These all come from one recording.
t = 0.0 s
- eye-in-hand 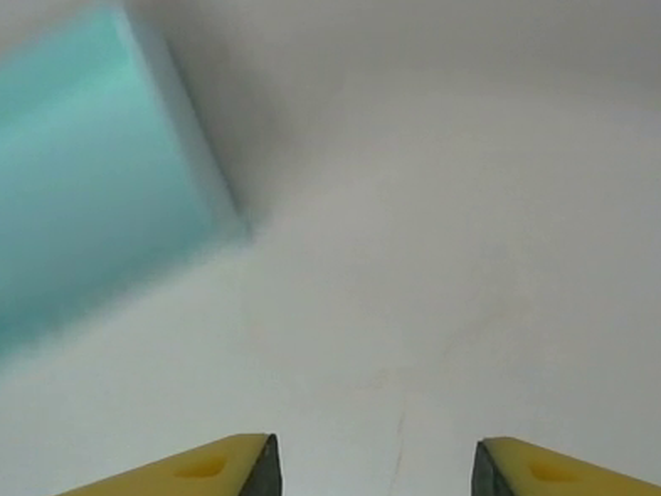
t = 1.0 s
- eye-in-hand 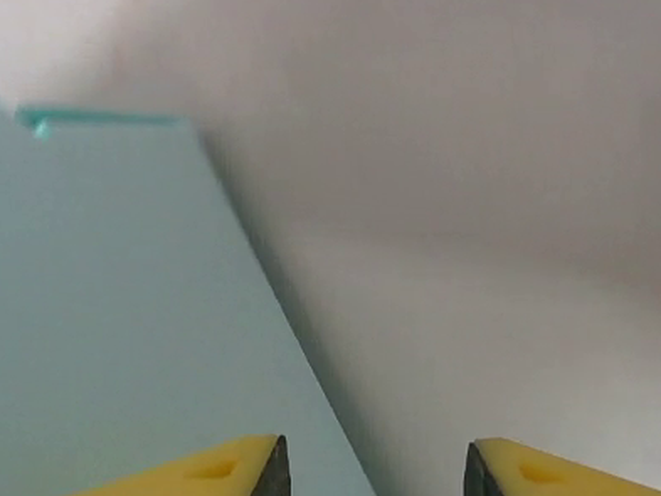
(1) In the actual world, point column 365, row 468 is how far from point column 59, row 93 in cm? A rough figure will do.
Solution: 13 cm
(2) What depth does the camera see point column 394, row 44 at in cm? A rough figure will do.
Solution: 13 cm
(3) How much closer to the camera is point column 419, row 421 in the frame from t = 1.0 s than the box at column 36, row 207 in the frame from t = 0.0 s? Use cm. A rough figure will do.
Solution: 17 cm
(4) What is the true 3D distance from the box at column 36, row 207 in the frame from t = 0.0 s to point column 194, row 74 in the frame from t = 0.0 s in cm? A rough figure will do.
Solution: 10 cm
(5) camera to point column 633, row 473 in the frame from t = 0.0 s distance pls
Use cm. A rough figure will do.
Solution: 25 cm
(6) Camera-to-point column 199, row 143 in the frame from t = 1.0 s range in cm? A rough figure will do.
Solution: 16 cm
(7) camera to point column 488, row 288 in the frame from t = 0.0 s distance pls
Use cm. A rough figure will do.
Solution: 27 cm
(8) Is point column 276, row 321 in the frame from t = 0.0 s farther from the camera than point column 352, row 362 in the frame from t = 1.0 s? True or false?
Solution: true
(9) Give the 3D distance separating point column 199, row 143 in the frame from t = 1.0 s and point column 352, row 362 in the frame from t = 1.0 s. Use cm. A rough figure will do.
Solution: 6 cm
